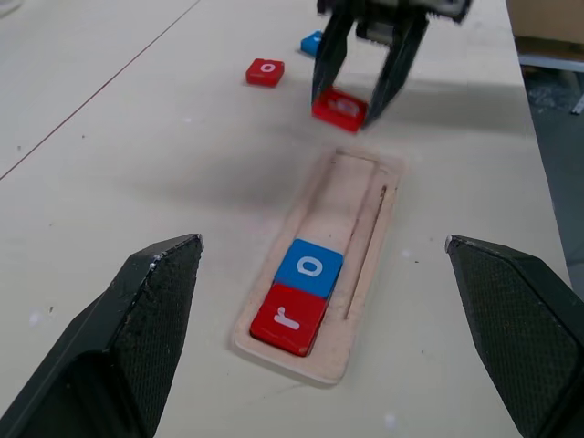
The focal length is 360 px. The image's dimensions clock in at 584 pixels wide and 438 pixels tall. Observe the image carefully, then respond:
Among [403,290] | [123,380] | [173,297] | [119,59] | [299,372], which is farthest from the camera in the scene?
[119,59]

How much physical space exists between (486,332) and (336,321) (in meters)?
0.109

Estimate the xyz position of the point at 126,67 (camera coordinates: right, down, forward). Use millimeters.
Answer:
(-157, -148, 341)

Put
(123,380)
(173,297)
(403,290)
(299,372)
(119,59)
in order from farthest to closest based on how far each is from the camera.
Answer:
(119,59)
(403,290)
(299,372)
(173,297)
(123,380)

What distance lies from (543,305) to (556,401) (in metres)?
0.016

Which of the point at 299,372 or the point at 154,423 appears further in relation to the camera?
the point at 299,372

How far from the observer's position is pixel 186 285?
0.090 meters

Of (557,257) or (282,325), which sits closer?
(282,325)

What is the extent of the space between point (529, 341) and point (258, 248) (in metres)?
0.164

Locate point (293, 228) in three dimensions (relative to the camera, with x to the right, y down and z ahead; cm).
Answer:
(0.1, 0.5, 22.7)

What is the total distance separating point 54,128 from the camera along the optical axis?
282mm

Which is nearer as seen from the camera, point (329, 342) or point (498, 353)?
point (498, 353)

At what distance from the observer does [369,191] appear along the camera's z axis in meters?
0.246

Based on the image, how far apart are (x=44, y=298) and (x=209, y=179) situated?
12.1 centimetres

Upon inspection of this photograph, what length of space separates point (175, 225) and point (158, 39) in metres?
0.256

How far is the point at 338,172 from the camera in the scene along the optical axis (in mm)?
258

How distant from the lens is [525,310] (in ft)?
0.229

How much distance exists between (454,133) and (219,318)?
0.769ft

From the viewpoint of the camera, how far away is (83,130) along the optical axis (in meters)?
0.282

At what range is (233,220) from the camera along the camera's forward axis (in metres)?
0.231

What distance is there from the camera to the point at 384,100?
23.8 centimetres

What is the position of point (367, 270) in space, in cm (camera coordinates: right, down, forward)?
(4.3, 2.8, 20.6)

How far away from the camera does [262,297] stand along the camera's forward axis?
0.196 m
